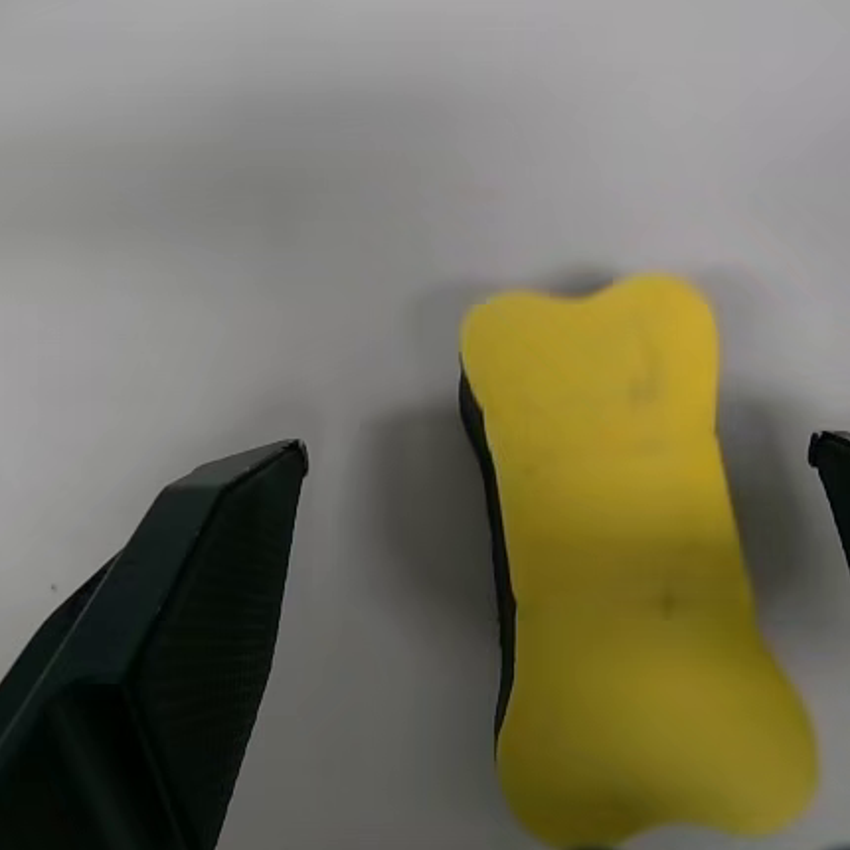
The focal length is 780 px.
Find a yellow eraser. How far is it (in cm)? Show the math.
Position in the image: (651, 710)
Edge pixels: (613, 286), (662, 823)
Size in pixels = sqrt((662 - 613)^2 + (823 - 286)^2) = 539 px
Real size ≈ 6.4 cm
Distance from the camera = focal length * real size / size in pixels = 780 * 6.4 / 539 = 9.3 cm
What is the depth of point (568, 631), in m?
0.09
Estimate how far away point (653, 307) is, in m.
0.10
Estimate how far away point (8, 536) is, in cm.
11.3
